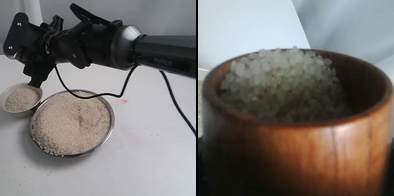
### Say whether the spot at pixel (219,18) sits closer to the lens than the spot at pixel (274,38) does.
yes

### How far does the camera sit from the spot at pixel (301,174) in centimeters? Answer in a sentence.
The estimated depth of the spot at pixel (301,174) from the camera is 6.1 cm.

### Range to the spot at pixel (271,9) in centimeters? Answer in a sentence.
The camera sees the spot at pixel (271,9) at a depth of 47.8 cm.

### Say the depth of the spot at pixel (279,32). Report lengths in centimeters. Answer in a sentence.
Along the camera's viewing axis, the spot at pixel (279,32) is 45.8 cm out.

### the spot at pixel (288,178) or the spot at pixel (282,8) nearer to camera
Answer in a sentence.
Of the two, the spot at pixel (288,178) and the spot at pixel (282,8), the one nearest the camera is the spot at pixel (288,178).

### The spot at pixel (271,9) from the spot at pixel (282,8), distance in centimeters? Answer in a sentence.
The distance separating the spot at pixel (271,9) and the spot at pixel (282,8) is roughly 4.1 cm.

